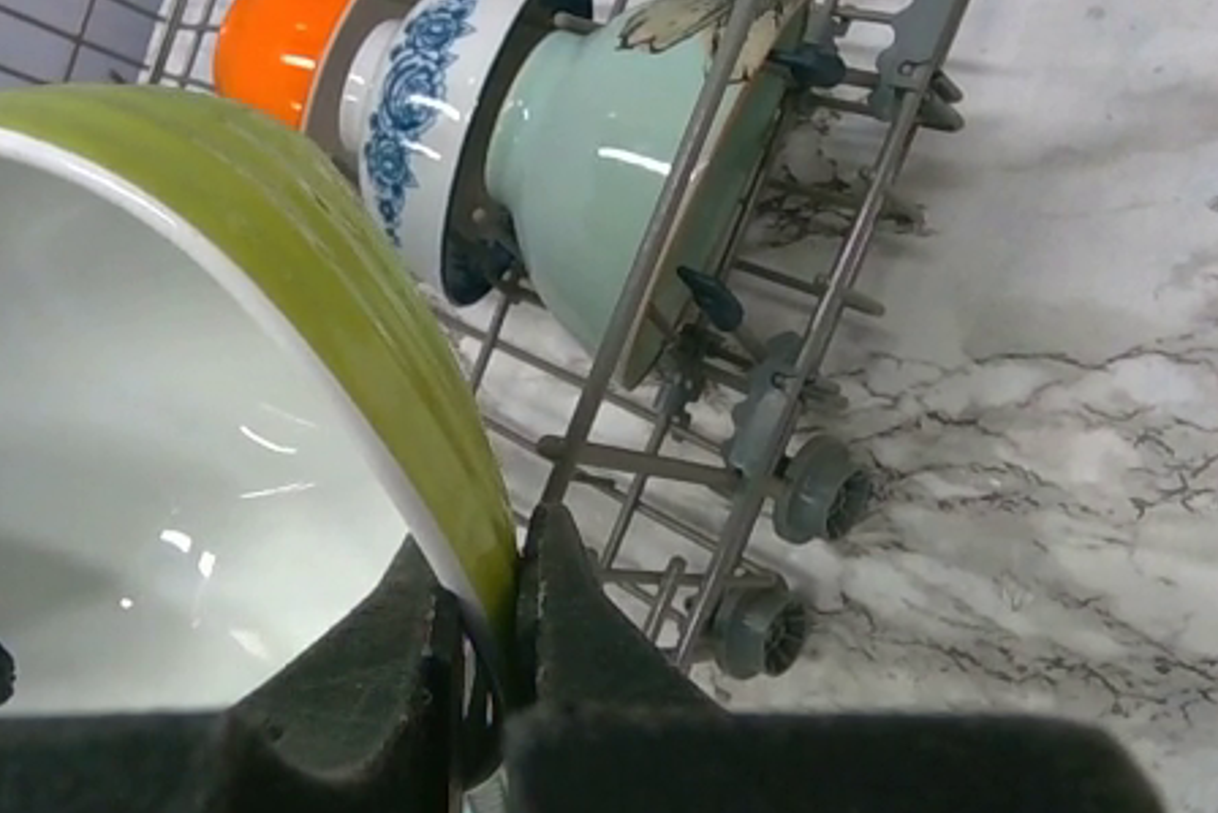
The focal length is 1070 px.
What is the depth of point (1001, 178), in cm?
33.7
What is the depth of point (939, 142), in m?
0.352
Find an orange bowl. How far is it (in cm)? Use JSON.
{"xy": [294, 25], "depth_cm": 36.8}
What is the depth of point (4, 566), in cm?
16.5
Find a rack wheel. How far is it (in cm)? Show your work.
Position in the image: (759, 624)
Endpoints: (755, 588), (765, 672)
Span in pixels = sqrt((765 - 755)^2 + (672 - 588)^2) = 85 px
Physical span: about 2.6 cm
Depth = focal length * physical span / span in pixels = 1070 * 2.6 / 85 = 32.7 cm
